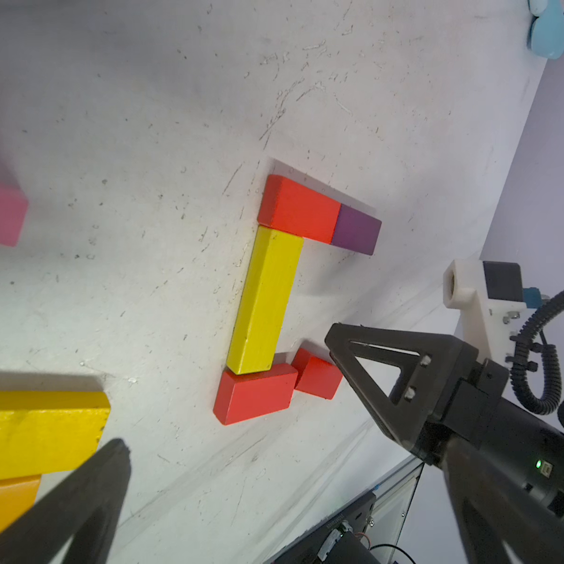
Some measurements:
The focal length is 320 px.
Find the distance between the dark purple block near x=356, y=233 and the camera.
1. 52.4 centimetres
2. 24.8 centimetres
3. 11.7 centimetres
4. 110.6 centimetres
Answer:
2. 24.8 centimetres
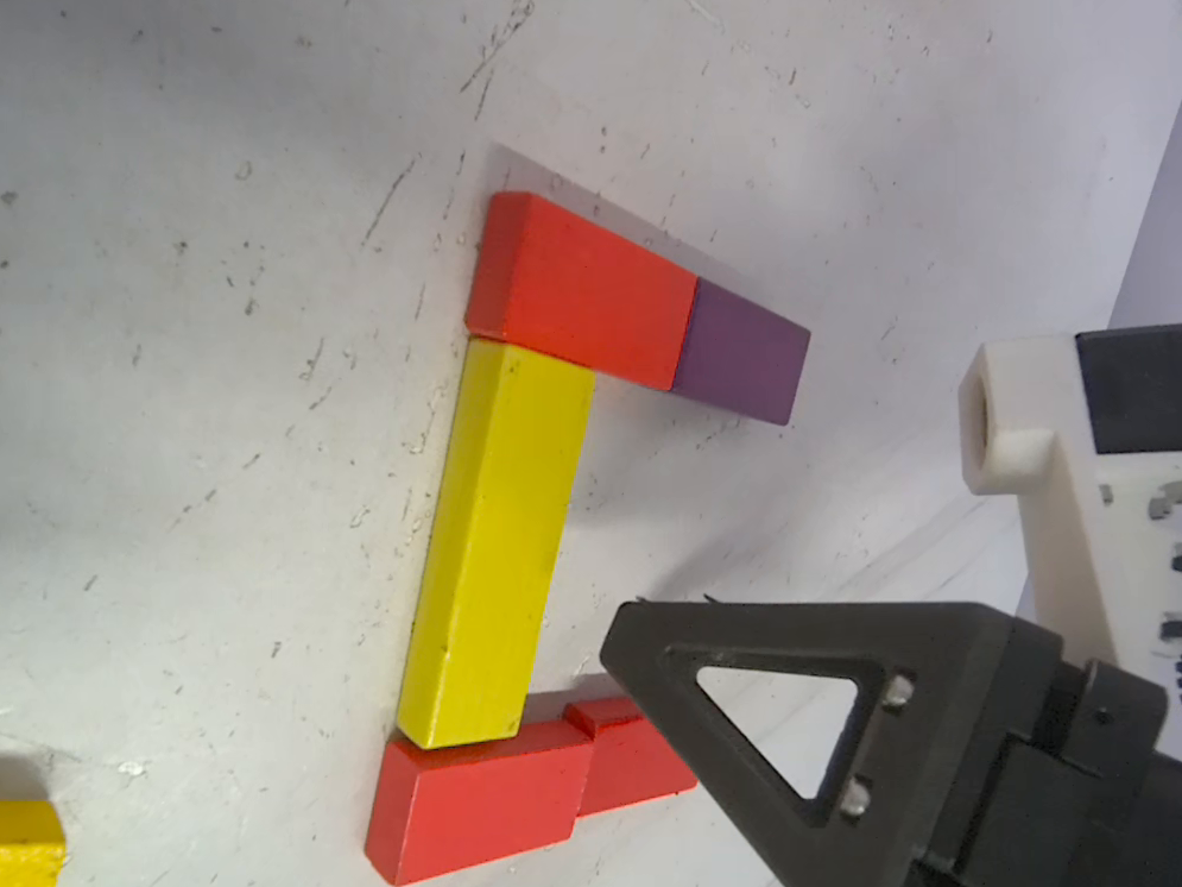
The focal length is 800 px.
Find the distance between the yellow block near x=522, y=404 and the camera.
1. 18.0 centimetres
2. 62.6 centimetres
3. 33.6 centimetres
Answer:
1. 18.0 centimetres
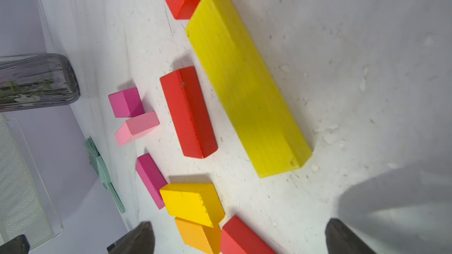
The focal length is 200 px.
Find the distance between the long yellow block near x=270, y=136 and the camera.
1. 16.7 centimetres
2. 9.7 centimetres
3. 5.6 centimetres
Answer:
2. 9.7 centimetres
